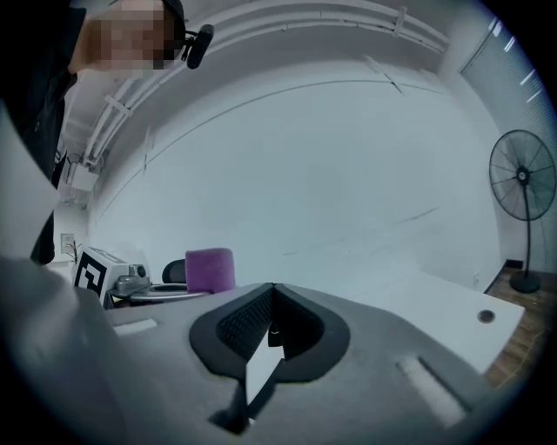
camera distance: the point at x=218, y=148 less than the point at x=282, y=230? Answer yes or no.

no

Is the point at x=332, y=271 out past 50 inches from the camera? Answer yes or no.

no

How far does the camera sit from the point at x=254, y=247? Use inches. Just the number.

27.0

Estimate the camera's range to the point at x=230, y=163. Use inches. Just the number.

29.1

